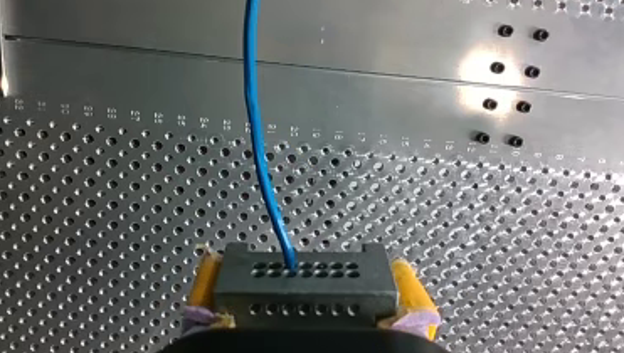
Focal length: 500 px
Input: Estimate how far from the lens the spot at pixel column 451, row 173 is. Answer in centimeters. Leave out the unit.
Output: 46.5
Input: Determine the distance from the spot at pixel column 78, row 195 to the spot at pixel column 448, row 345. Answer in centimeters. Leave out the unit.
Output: 38.9
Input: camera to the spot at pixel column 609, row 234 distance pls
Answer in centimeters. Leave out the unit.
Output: 48.7
